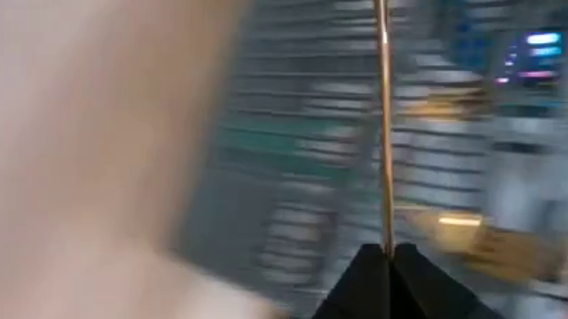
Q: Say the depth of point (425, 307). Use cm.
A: 6.7
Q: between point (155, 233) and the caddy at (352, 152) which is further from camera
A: point (155, 233)
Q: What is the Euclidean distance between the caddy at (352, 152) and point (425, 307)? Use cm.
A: 15.3
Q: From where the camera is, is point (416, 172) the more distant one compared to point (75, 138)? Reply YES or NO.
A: YES
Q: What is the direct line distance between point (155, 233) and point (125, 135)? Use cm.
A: 6.2
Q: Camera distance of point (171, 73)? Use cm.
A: 27.8
